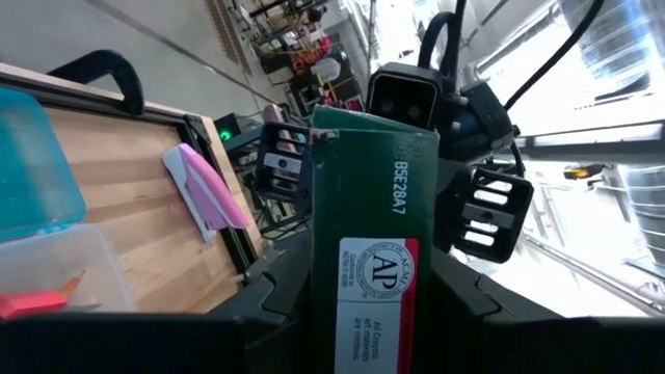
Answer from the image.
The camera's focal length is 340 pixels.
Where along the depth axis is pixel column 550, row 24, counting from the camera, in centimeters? 248.5
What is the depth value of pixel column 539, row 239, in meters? 4.022
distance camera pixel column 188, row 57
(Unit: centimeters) 302.5
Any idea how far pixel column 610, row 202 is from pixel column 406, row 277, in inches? 147.2
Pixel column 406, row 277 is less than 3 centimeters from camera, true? no
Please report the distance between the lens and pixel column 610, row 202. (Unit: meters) 2.927
